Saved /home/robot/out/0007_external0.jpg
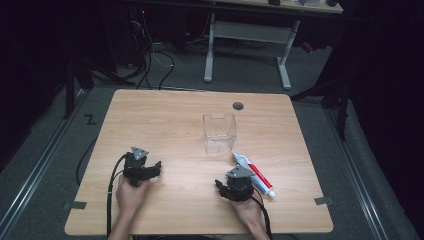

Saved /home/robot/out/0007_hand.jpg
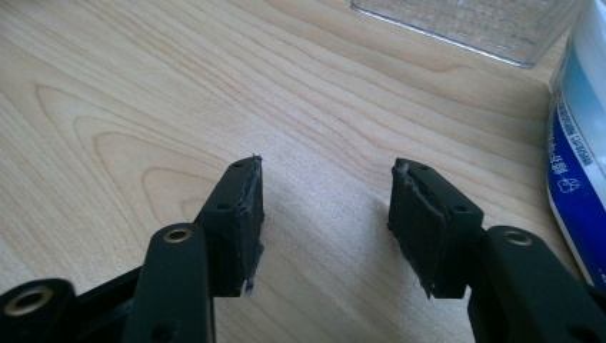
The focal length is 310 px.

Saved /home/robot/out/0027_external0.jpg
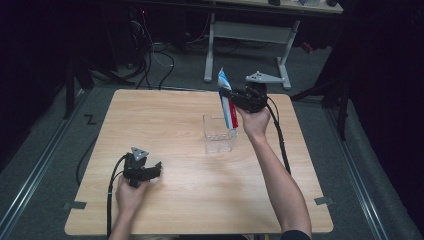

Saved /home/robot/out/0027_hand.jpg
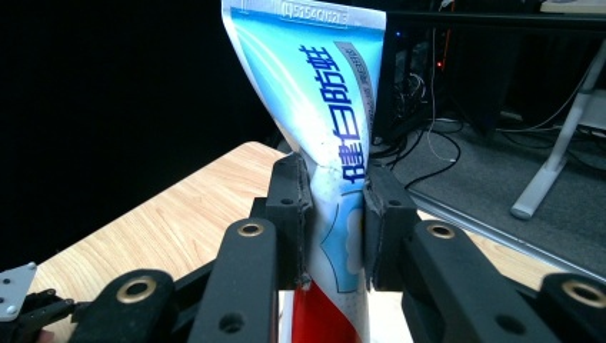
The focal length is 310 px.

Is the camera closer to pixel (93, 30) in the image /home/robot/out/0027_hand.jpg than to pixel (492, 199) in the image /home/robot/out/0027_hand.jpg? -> Yes.
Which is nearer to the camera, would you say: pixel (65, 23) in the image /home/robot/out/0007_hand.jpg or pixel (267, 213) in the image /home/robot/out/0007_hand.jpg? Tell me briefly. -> Pixel (267, 213) in the image /home/robot/out/0007_hand.jpg is the nearer one.
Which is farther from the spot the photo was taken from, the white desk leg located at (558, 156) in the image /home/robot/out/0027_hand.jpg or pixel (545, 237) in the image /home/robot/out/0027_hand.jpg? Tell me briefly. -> Farther: the white desk leg located at (558, 156) in the image /home/robot/out/0027_hand.jpg
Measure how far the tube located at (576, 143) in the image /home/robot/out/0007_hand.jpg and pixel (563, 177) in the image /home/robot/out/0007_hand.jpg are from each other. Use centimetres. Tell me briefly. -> 1.2 centimetres
